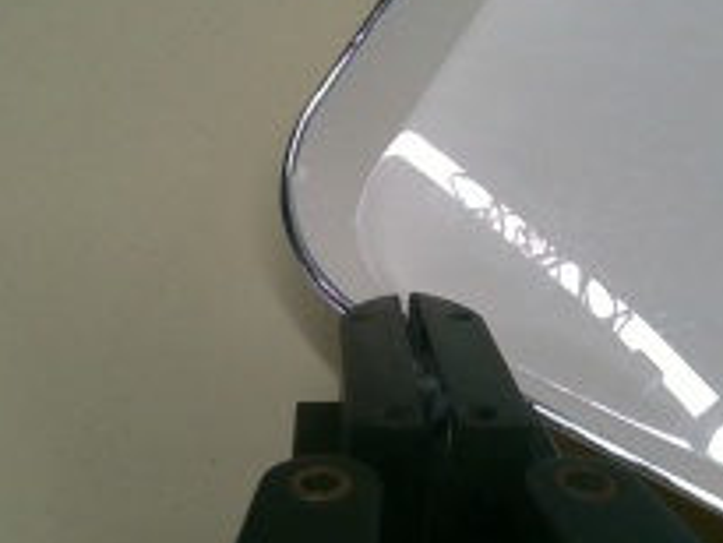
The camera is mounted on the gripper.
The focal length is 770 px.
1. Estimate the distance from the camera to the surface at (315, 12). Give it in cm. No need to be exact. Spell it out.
seventeen centimetres
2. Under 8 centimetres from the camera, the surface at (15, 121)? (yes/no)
no
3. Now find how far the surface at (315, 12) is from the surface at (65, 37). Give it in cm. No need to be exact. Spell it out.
six centimetres
